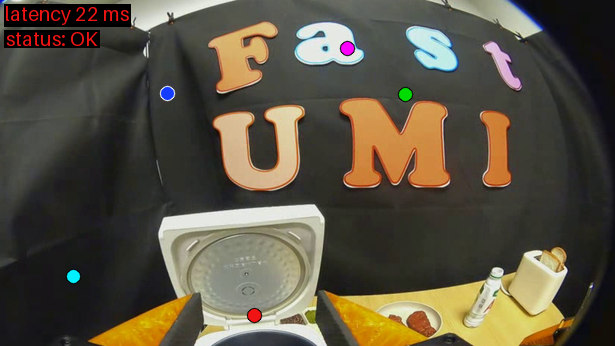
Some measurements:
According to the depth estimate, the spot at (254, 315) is 35.5 cm from the camera.
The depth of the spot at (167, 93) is 84.5 cm.
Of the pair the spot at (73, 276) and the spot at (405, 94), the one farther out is the spot at (405, 94).
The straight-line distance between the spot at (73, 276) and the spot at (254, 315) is 55.0 cm.
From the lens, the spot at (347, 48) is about 72.0 cm away.
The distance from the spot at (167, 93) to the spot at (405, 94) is 92.4 cm.
